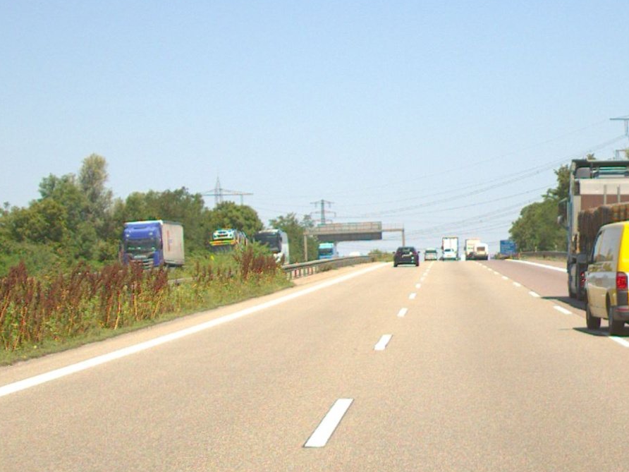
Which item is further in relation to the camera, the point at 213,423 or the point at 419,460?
the point at 213,423

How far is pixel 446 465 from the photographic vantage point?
53.9 feet

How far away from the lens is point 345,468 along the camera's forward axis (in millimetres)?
16328

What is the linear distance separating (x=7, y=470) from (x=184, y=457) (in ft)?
4.36

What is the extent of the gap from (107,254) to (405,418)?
22969 millimetres

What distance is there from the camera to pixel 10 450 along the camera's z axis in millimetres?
18195

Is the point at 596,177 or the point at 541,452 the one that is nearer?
the point at 541,452

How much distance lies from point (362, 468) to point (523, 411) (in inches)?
207

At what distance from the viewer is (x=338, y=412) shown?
70.7 ft

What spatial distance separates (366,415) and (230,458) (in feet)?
13.4

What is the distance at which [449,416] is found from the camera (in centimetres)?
2099

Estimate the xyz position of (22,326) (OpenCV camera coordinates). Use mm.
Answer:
(-4362, 1344, 36388)

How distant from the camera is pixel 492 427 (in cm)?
1952

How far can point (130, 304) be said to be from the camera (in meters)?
47.7

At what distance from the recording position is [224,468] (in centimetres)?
1658

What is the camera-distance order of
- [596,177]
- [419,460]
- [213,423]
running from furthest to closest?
[596,177] > [213,423] > [419,460]

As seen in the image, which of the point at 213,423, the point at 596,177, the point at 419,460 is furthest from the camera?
the point at 596,177

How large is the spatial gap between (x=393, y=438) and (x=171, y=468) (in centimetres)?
269

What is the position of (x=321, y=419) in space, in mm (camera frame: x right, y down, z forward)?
(57, 1550, 20585)

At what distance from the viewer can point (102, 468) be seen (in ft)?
54.7

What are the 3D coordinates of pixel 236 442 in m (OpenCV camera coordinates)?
(-0.60, 1.58, 18.70)

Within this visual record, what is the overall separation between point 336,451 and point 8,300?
18.6 metres
